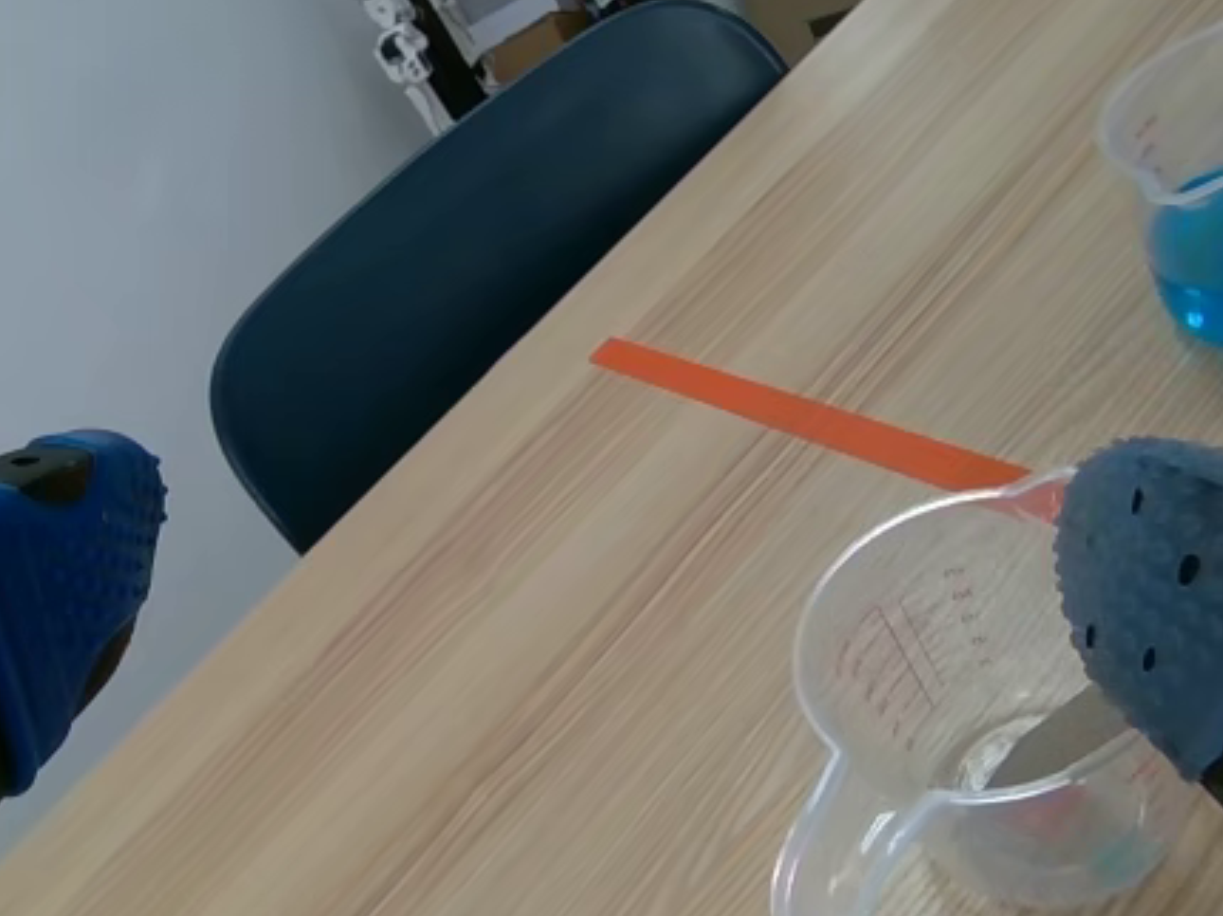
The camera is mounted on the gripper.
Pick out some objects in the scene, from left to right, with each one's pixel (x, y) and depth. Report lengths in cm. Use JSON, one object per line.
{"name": "dark blue chair", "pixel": [354, 354], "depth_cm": 69.1}
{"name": "cardboard box", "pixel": [521, 52], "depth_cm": 227.6}
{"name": "orange tape strip", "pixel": [934, 462], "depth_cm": 43.2}

